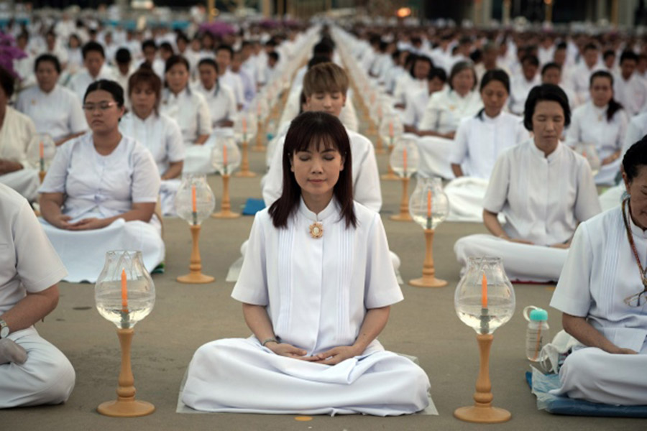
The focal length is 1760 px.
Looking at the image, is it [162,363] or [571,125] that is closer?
[162,363]

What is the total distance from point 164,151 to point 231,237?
3.26ft

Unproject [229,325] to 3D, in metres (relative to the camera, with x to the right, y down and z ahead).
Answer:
(-0.43, 0.50, 7.99)

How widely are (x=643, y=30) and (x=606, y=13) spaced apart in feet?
77.7

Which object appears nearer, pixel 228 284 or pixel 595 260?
pixel 595 260

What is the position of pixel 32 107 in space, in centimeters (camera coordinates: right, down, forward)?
(-240, -89, 1451)

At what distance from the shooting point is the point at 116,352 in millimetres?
7225

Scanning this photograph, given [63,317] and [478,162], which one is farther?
[478,162]

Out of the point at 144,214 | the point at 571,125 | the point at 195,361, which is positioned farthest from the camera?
the point at 571,125

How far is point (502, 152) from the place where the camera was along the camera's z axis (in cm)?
914

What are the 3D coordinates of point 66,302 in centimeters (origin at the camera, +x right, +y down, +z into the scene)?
(-126, 43, 866)

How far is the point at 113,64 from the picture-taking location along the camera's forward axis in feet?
97.0

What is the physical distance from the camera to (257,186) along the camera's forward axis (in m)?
14.9

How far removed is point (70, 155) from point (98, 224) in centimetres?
40

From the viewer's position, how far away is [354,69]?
3666 centimetres

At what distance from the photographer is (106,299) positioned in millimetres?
5850

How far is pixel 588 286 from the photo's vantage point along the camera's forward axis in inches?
243

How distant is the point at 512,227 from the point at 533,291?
468mm

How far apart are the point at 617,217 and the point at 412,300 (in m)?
2.74

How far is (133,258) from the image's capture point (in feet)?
19.5

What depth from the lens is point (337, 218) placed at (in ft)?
20.0

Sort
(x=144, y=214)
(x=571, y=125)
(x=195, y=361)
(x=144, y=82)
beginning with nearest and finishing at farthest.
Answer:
(x=195, y=361) < (x=144, y=214) < (x=144, y=82) < (x=571, y=125)

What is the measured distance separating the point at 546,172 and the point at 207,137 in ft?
20.6
